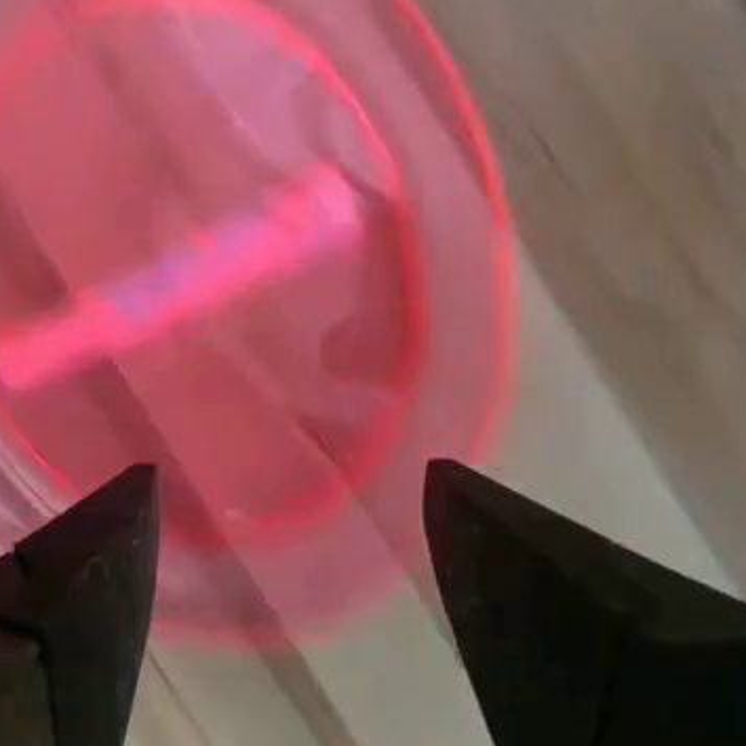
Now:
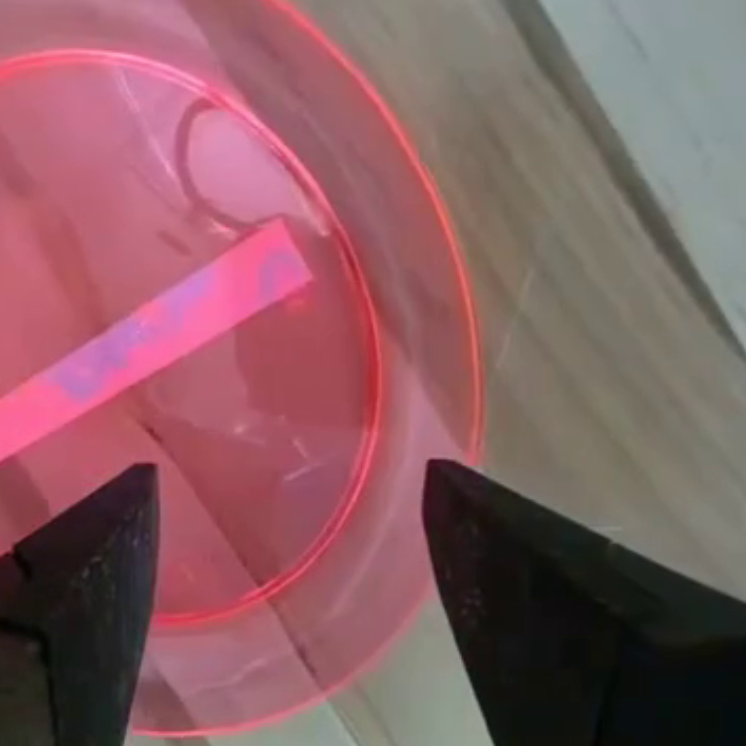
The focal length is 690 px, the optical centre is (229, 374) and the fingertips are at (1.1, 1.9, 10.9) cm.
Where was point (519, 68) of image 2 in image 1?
[738, 51]
